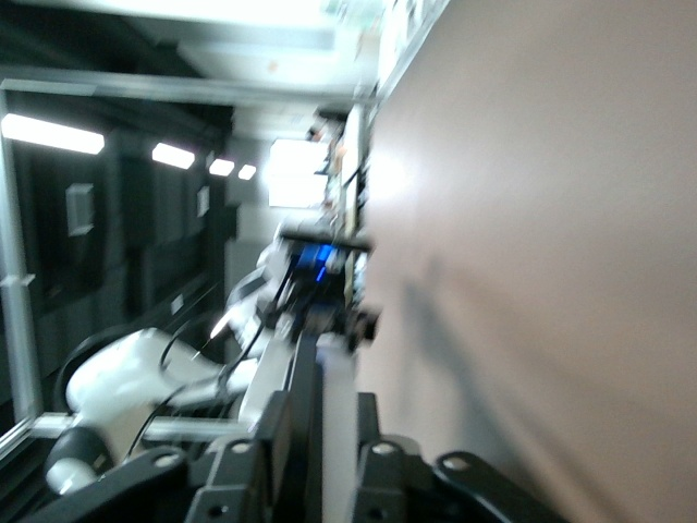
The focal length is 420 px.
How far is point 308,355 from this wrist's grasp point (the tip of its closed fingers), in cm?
3.7

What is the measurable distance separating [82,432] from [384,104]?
947 mm

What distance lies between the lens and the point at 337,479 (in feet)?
0.457

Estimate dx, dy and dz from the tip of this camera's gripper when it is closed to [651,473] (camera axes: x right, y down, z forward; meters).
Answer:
(0.132, 0.025, 0.004)

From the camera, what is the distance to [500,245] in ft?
1.072

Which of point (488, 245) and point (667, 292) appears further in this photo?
point (488, 245)

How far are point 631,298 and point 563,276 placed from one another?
5.5 cm

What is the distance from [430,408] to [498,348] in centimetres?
22.5

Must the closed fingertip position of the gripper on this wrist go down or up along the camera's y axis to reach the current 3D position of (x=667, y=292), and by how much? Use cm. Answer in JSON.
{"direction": "up", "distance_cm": 4.8}

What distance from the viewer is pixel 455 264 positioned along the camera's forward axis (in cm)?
44.0

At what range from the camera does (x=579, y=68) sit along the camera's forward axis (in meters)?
0.229

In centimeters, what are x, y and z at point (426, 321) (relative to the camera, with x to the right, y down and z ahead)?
(9.8, 7.7, 55.3)

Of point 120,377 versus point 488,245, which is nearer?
point 488,245

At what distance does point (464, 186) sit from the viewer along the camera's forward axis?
42.0 cm

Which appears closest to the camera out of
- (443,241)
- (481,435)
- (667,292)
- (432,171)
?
(667,292)

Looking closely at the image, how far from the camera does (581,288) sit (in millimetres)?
221

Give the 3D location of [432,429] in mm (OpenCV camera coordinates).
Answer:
(98, 199, 503)

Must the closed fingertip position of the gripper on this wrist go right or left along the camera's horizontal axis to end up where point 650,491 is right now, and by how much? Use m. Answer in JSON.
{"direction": "right", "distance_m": 0.131}

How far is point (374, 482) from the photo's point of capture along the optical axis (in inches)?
3.99

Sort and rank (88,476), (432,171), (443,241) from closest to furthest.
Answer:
(443,241) → (432,171) → (88,476)

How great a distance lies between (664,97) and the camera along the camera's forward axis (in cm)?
16.9

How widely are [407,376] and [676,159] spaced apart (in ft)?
1.785

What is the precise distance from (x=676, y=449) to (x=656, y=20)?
0.173m

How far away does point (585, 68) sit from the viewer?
22.4 cm

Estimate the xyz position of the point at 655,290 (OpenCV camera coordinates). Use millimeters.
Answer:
(124, 11, 170)

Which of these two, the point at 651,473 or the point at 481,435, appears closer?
the point at 651,473

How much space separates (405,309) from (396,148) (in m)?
0.340
